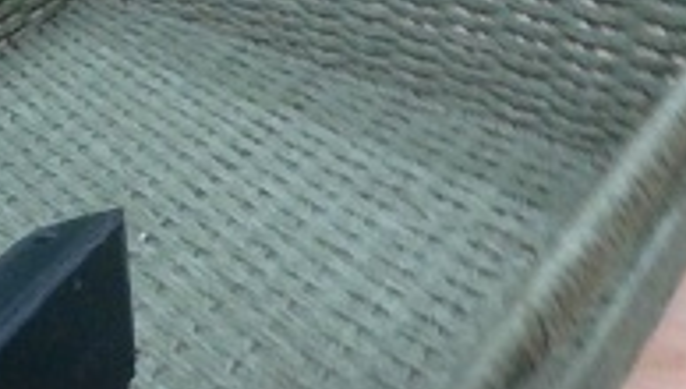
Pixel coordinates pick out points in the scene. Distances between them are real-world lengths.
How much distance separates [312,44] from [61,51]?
15.0cm

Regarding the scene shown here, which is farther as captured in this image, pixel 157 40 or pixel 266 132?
pixel 157 40

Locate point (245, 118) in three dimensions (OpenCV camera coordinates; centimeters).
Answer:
(-4.6, -3.6, 36.4)

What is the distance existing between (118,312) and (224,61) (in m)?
0.324

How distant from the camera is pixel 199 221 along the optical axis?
318 mm

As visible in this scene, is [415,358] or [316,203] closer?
[415,358]

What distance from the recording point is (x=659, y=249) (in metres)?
0.200

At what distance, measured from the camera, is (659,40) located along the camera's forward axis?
0.273 metres

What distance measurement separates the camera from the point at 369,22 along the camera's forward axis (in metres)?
0.350

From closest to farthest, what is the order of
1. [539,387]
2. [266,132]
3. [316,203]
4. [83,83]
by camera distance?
1. [539,387]
2. [316,203]
3. [266,132]
4. [83,83]

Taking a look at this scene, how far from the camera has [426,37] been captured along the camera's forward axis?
334mm

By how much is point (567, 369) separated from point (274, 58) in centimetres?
26.7

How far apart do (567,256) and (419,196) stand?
0.178m

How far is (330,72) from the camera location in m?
0.383

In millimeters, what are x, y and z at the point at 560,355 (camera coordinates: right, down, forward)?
(44, 33, 155)

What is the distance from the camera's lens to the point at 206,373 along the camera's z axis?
0.860ft

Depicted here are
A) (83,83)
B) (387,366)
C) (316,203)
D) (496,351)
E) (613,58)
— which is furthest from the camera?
(83,83)

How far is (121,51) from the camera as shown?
42.2cm

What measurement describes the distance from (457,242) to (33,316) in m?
0.233

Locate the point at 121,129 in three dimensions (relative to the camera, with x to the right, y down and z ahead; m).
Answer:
(-0.105, -0.031, 0.370)

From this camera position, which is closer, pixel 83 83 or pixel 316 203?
pixel 316 203

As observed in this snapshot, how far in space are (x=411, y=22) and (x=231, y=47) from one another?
0.116 m

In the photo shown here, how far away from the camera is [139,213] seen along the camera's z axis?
0.325m
